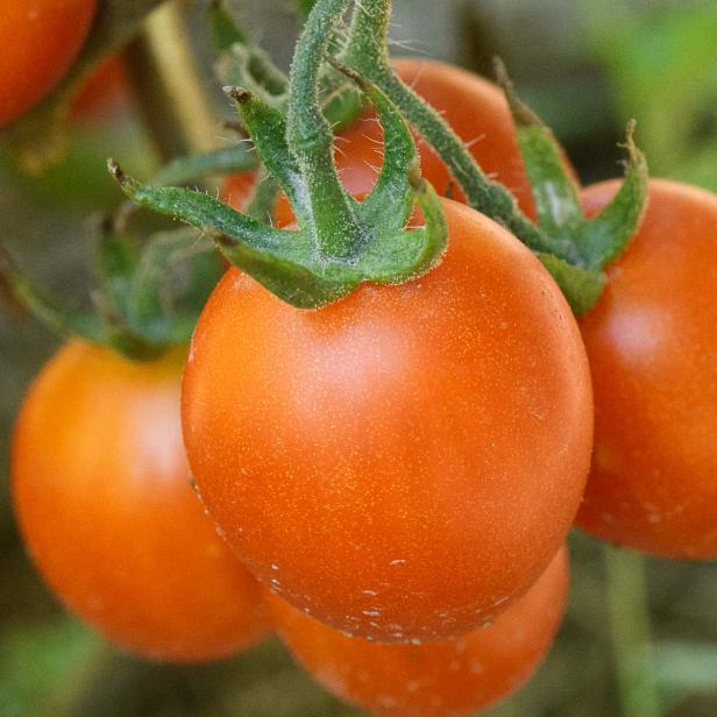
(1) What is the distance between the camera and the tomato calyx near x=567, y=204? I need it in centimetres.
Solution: approx. 18.1 centimetres
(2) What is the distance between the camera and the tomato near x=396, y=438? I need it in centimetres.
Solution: approx. 15.1 centimetres
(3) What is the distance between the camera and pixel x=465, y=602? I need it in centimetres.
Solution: approx. 15.8 centimetres
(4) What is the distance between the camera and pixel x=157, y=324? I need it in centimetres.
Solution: approx. 21.7 centimetres
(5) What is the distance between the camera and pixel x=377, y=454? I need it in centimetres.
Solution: approx. 15.1 centimetres
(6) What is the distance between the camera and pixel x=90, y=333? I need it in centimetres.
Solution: approx. 21.5 centimetres
